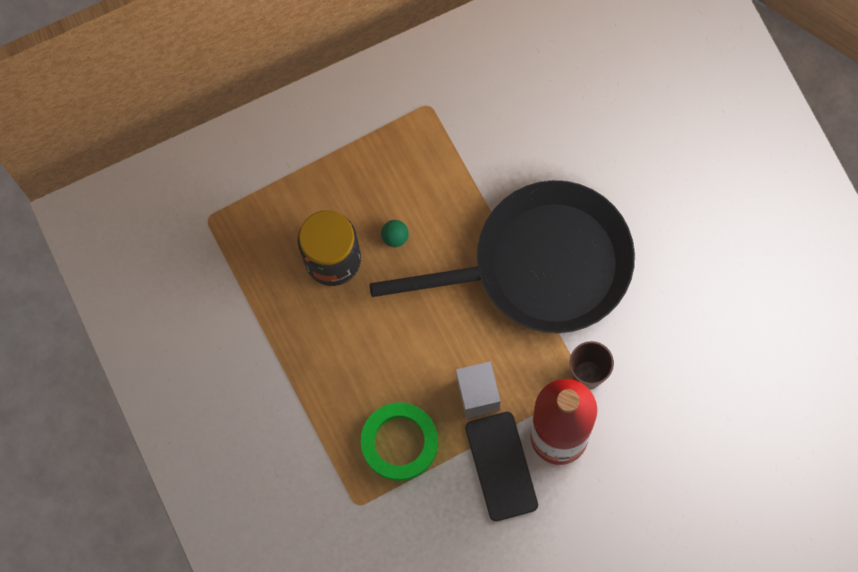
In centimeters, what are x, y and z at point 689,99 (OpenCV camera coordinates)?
(40.9, -29.2, 317.7)

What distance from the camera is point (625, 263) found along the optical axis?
308.9 cm

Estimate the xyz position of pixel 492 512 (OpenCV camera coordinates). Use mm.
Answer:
(94, 338, 3026)

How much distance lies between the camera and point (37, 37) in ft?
9.168

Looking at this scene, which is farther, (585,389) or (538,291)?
(538,291)

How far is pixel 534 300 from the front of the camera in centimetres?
310.3

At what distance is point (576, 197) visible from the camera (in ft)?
10.236

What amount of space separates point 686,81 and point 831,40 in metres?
0.934

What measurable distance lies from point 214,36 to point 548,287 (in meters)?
0.635

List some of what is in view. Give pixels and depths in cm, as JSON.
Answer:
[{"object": "jar", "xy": [329, 248], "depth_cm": 299.1}, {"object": "phone", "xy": [501, 466], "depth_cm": 304.2}]

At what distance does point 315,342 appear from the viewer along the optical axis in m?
3.101

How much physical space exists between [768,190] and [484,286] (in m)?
0.471

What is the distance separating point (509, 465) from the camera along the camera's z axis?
304.2cm

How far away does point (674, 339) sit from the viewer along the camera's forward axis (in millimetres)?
3089

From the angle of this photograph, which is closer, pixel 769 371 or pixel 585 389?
pixel 585 389

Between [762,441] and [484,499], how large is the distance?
428 millimetres

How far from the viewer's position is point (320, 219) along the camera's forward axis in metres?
3.002
